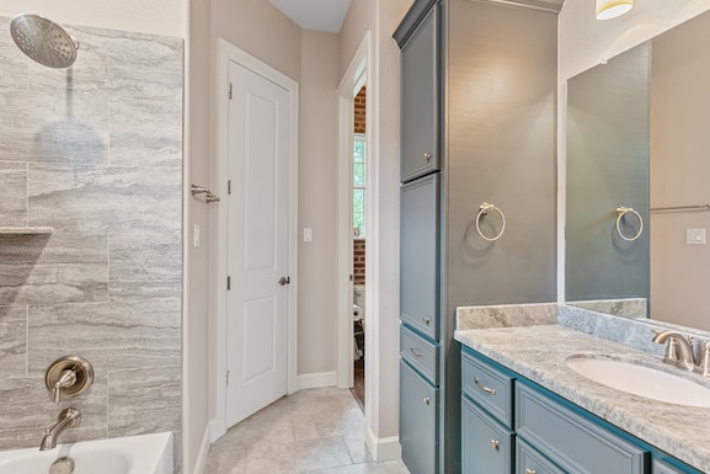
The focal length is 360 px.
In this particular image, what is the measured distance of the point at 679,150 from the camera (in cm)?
124

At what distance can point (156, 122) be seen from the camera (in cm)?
158

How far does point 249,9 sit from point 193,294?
1.97 m

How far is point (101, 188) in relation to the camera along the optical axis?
1532 millimetres

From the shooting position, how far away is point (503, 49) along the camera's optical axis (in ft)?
5.40

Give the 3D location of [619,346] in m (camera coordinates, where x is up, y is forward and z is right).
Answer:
(-0.41, 1.36, 0.98)

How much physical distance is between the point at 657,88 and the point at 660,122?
0.13 m

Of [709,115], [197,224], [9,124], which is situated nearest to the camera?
[709,115]

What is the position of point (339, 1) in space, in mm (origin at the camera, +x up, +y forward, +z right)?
(1703, 2640, -117)

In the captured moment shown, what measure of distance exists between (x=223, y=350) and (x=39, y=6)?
6.34ft

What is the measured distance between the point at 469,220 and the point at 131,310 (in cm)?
152

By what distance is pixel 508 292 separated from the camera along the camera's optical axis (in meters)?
1.66

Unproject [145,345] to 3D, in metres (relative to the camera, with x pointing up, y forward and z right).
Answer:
(-0.47, 1.57, -0.91)

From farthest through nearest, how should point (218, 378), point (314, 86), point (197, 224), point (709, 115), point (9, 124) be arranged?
point (314, 86) > point (218, 378) > point (197, 224) > point (9, 124) > point (709, 115)

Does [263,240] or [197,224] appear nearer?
[197,224]

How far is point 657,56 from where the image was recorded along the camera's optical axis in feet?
4.34

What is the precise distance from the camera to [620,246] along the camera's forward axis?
1.48 meters

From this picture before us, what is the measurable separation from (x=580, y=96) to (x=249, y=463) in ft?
8.21

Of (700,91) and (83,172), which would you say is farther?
(83,172)

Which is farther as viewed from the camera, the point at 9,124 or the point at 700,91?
the point at 9,124

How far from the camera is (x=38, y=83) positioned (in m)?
1.47

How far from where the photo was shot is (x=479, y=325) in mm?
1598

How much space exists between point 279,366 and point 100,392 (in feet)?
4.63
